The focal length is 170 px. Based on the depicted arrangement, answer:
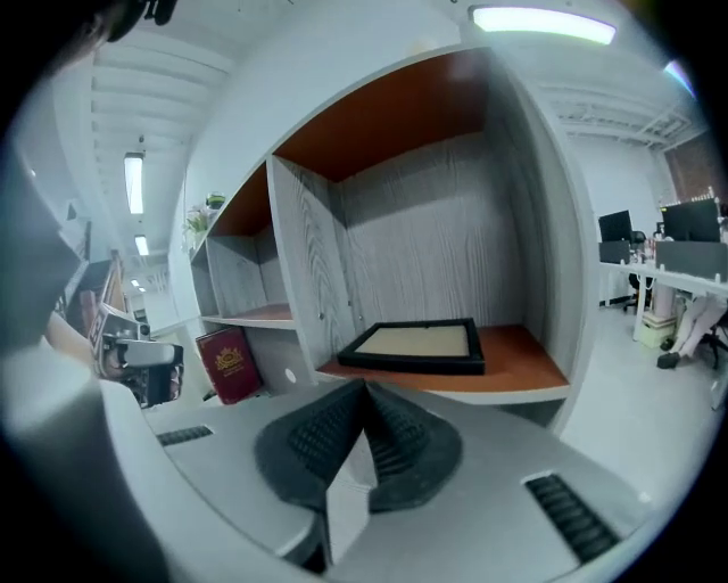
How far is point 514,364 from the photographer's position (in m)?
0.11

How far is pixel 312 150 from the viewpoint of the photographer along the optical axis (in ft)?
0.57

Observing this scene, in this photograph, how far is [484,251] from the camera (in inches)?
7.44

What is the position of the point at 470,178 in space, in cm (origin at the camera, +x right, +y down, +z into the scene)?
(13.8, -14.4, 17.6)

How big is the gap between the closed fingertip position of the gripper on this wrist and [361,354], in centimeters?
8.0

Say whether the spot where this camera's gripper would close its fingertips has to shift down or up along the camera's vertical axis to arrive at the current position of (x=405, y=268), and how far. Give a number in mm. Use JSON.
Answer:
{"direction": "up", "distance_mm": 85}

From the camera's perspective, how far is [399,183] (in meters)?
0.22

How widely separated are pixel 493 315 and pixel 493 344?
2.22 inches

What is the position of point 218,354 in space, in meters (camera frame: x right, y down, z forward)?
(-0.513, 0.231, 0.481)

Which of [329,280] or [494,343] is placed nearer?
[494,343]

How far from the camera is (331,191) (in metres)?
0.25

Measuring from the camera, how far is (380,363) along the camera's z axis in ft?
0.54

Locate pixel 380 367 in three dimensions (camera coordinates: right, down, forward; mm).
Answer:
(18, 79, 166)

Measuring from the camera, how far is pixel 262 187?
225 millimetres

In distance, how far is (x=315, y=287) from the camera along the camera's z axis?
0.678 feet

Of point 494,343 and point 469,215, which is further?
point 469,215

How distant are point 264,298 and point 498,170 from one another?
0.56 meters

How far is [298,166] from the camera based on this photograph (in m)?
0.19

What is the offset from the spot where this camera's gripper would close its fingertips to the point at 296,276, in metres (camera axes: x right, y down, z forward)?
(-0.067, -0.068, 0.076)

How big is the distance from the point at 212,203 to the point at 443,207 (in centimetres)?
63.7

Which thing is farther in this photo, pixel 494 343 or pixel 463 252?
pixel 463 252

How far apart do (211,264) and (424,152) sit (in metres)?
0.48

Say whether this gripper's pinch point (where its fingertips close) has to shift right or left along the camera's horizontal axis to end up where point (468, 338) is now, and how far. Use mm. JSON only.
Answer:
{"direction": "right", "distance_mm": 120}

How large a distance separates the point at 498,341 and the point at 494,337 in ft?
0.04

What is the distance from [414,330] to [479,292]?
0.10 metres
